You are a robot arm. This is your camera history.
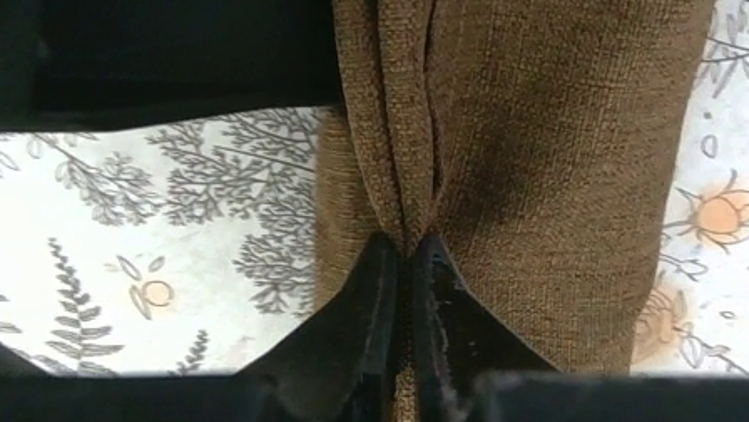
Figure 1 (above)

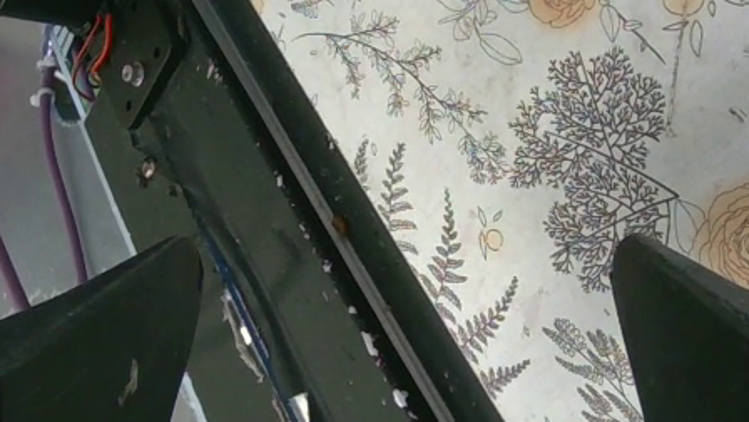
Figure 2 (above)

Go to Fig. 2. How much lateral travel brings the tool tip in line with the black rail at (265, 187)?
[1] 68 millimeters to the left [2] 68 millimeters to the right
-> 1
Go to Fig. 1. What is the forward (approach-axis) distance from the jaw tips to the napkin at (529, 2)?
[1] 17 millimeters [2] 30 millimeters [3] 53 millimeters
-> 2
